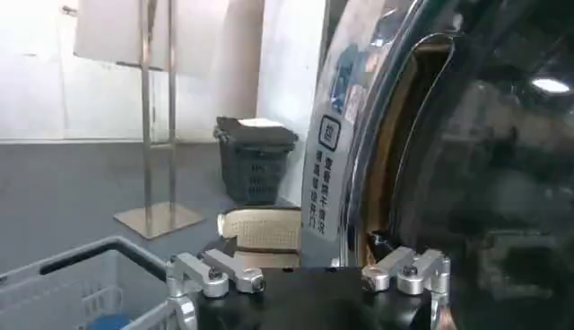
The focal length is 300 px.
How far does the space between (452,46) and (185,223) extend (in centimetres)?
132.5

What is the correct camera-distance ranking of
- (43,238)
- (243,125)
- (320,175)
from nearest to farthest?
(320,175), (43,238), (243,125)

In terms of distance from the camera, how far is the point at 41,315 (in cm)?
60.7

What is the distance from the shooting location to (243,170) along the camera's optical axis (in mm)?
1575

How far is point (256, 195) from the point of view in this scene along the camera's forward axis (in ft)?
5.458

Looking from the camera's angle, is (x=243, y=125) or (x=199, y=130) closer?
(x=243, y=125)

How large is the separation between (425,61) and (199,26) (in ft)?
4.554

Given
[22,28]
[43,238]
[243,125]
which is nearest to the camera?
[43,238]

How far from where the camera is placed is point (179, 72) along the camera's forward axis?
133.5 centimetres

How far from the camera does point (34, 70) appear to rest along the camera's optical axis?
2411 mm

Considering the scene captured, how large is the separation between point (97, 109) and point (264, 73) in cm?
182.7

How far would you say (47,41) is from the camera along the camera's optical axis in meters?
2.405

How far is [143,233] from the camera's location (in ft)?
3.923

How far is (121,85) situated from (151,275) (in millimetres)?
2696

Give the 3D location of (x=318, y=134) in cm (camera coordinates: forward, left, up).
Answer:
(19.8, -1.9, 2.4)

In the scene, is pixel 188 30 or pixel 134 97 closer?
pixel 188 30

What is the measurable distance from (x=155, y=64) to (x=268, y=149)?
0.651m

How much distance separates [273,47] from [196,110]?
156.6 cm

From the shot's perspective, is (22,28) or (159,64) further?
(22,28)

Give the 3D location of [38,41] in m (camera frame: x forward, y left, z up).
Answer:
(2.379, 2.042, 1.043)

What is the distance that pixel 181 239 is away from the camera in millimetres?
1188

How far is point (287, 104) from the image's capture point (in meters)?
1.688

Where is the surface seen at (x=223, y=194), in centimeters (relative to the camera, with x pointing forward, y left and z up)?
(179.2, 40.2, -14.0)
